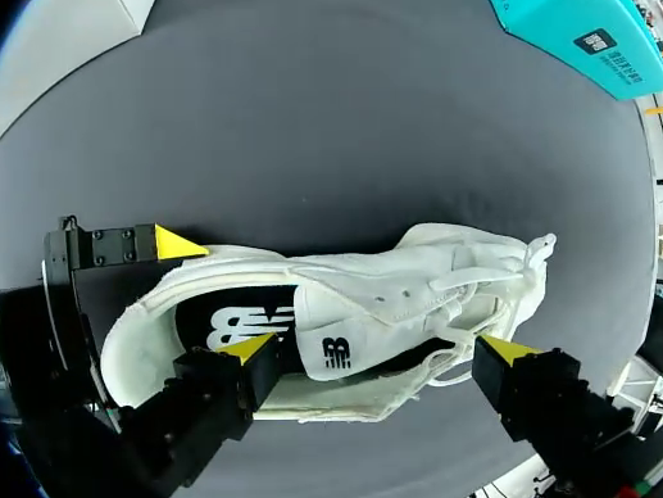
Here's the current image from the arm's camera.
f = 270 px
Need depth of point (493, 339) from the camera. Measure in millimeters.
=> around 90 millimeters
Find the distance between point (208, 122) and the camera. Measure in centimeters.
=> around 17.1 centimeters
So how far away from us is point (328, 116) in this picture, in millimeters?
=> around 183 millimeters
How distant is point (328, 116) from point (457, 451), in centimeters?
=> around 38.5 centimeters
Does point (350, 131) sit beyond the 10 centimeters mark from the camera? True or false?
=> true
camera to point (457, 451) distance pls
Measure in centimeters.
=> around 23.7 centimeters
